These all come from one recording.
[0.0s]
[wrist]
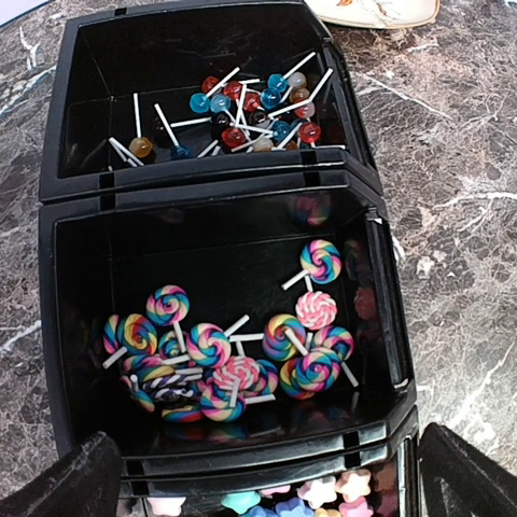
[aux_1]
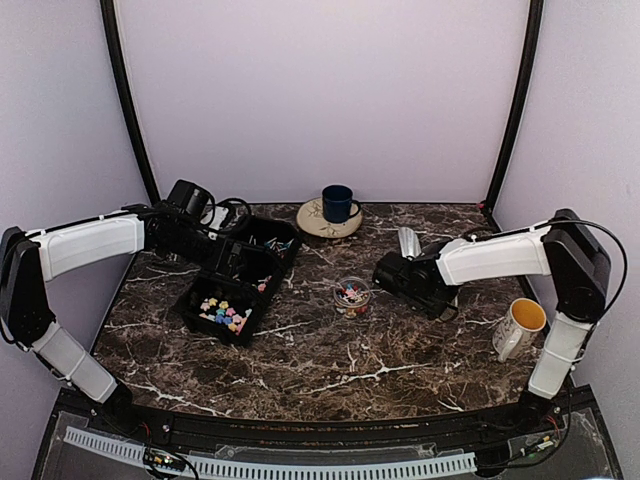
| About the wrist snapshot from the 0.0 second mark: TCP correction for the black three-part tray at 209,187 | Left 2.6 cm and up 5.3 cm. |
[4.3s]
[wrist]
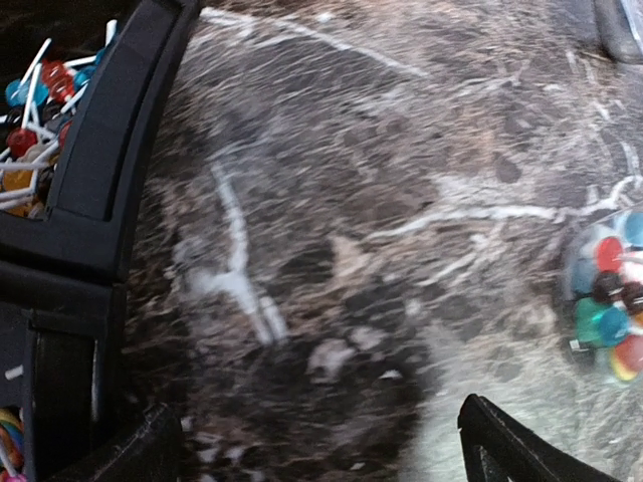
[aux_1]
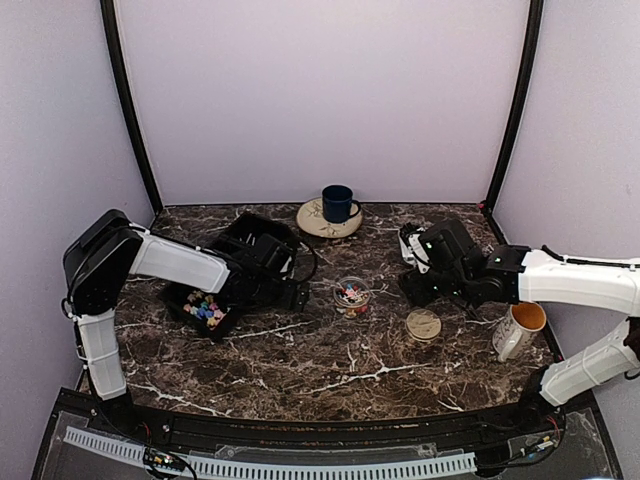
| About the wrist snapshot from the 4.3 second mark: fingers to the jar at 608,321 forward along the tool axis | 1.3 cm. |
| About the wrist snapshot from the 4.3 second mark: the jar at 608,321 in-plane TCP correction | Right 10.9 cm and up 2.1 cm. |
